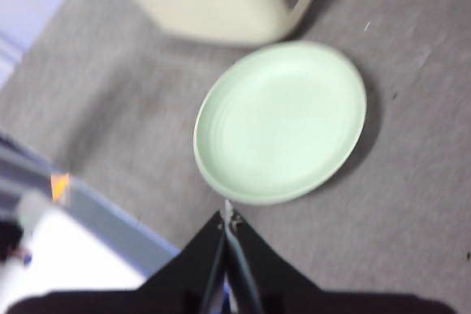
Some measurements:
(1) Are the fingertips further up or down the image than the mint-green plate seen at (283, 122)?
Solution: down
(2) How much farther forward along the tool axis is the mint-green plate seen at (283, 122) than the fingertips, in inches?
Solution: 11.4
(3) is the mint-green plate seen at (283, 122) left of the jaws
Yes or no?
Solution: no
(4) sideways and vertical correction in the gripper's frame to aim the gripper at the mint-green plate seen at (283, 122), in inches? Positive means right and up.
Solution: [2.6, -2.0]
